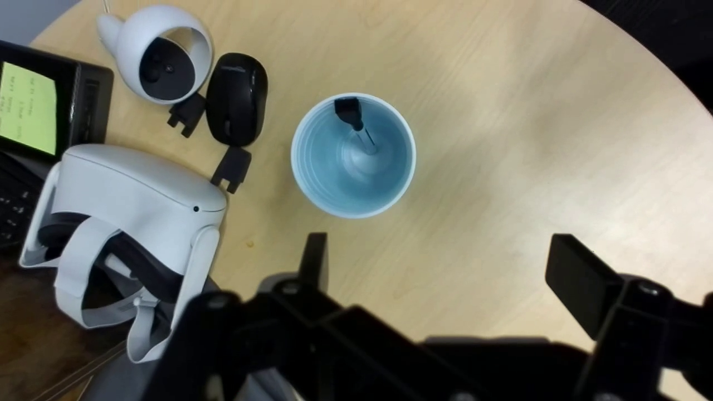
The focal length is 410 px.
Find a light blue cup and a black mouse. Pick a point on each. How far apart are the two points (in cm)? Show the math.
Light blue cup: pixel (352, 181), depth ≈ 41.9 cm
Black mouse: pixel (236, 95), depth ≈ 41.4 cm
Difference in the image plane ≈ 14.6 cm
Depth difference = 41.9 - 41.4 = 0.5 cm
Distance = sqrt(difference in the image plane^2 + depth difference^2) = sqrt(14.6^2 + 0.5^2) = 14.6 cm
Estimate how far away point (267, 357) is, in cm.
11.5
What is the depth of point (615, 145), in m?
0.389
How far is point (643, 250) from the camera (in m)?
0.398
